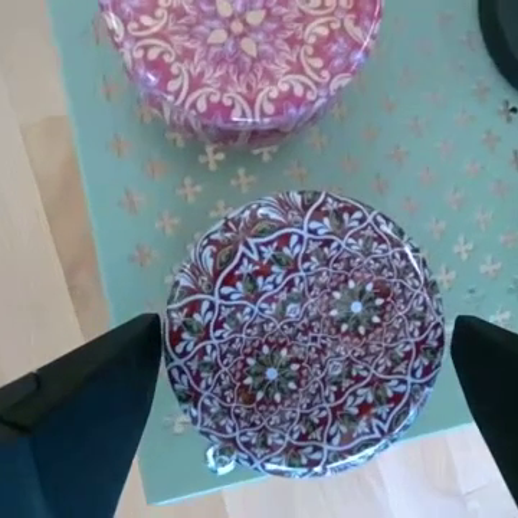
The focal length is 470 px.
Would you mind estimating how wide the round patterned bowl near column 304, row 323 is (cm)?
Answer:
5.9 centimetres
